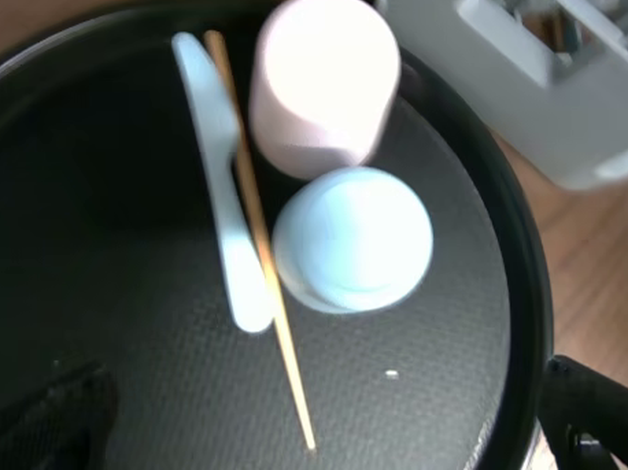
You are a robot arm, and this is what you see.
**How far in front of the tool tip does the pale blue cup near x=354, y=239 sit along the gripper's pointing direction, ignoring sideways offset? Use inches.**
Approximately 3.2 inches

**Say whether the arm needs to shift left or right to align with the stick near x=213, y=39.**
Left

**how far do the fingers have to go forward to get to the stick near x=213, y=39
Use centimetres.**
Approximately 20.4 centimetres

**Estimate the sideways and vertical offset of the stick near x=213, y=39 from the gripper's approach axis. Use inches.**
2.6 inches left, 2.2 inches up

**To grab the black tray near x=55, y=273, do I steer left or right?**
Left

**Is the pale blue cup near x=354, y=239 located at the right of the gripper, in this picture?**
Yes

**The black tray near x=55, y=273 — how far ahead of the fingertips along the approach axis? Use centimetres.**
Approximately 13.2 centimetres

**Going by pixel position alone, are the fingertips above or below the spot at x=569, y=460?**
Above

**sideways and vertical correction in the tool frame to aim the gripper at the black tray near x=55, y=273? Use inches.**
5.8 inches left, 2.2 inches down

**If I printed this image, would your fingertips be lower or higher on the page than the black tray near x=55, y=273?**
Lower

